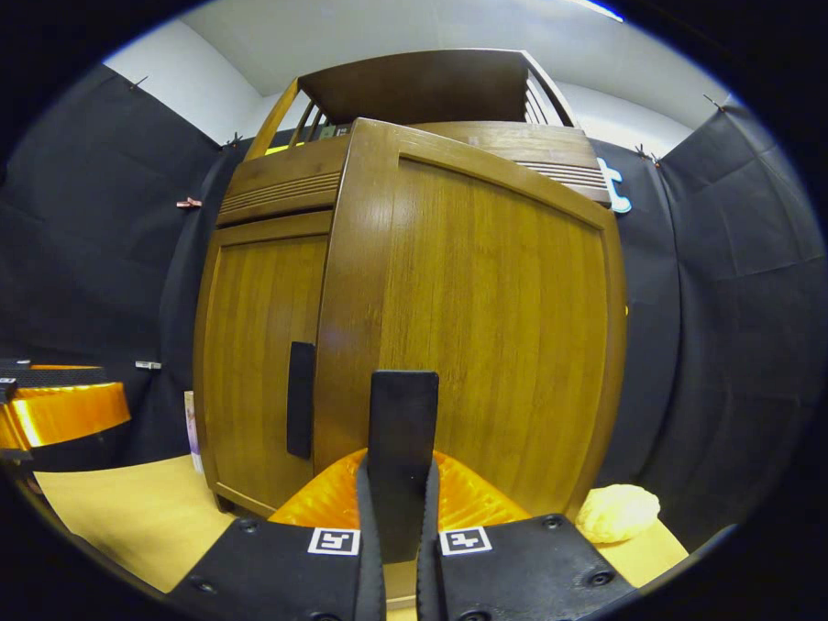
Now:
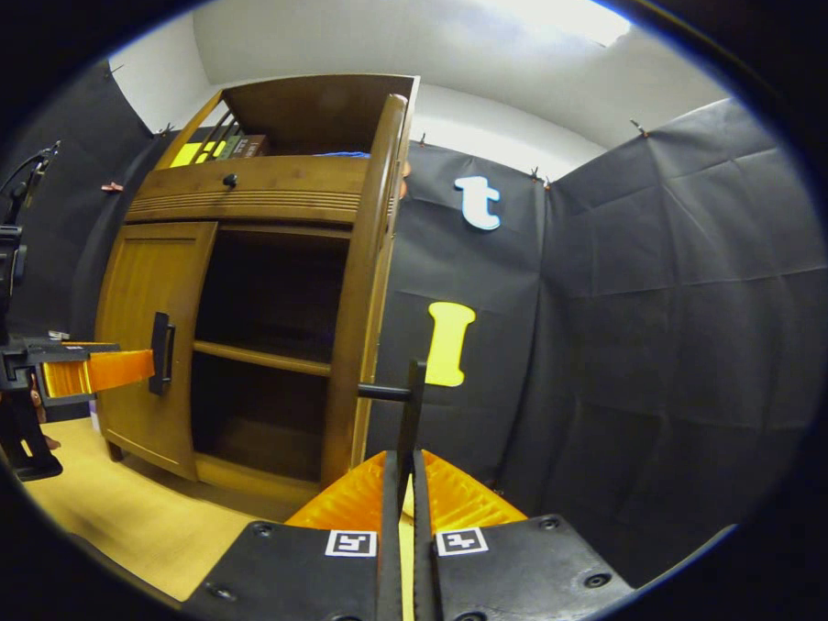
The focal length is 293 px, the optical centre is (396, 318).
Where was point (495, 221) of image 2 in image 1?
[626, 203]
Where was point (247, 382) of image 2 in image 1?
hidden
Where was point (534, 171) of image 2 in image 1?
[639, 149]
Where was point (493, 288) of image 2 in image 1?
[639, 277]
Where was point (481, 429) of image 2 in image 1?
[632, 434]
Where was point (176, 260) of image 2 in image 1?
[306, 265]
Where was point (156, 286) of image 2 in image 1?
[283, 303]
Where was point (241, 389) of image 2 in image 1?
hidden
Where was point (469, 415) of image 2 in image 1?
[623, 420]
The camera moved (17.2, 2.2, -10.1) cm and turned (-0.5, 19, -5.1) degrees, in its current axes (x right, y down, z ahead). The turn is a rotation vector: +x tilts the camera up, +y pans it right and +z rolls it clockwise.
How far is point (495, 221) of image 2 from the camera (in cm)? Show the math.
In image 1: (626, 203)
Lens distortion: too large to triangulate
Depth by eye ≈ 102.8 cm
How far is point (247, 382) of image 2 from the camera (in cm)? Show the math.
In image 1: hidden, so can't triangulate
Depth by eye ≈ 73.3 cm
